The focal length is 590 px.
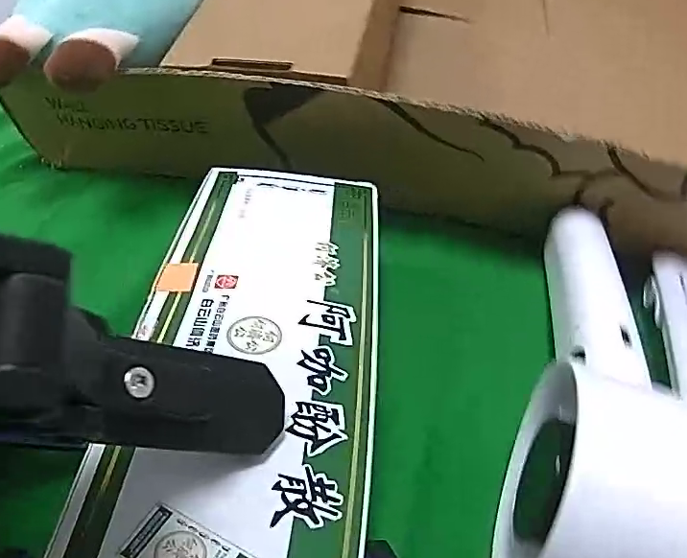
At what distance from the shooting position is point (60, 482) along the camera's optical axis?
14.8 cm

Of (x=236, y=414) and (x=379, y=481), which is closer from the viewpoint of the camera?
(x=236, y=414)

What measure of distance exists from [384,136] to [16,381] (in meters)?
0.20

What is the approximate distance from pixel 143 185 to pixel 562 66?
253mm

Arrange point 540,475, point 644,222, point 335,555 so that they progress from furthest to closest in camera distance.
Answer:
point 644,222 → point 540,475 → point 335,555

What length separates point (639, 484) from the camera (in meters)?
0.11

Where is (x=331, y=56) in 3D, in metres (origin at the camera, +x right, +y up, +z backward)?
(-0.001, 0.090, -0.228)

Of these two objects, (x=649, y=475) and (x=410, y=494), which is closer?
(x=649, y=475)

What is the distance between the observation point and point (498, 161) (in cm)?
22.6

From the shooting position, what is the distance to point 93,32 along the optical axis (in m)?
0.22

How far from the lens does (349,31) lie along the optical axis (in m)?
0.24

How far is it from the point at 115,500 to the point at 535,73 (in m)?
0.32

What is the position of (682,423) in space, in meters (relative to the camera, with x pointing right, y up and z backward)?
(0.078, -0.027, -0.114)

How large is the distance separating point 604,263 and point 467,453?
0.279 feet

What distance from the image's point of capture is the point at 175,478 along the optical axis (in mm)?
111

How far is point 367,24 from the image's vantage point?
24.6 centimetres

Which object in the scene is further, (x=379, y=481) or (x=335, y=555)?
(x=379, y=481)

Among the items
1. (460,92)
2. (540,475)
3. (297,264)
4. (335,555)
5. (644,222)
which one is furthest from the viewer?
(460,92)

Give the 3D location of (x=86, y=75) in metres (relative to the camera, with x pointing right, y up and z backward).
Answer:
(-0.093, 0.083, -0.206)

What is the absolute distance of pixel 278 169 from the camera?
262 mm

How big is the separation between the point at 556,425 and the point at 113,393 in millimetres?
107

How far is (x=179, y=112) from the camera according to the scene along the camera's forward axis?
240 millimetres

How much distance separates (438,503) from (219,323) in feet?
0.26
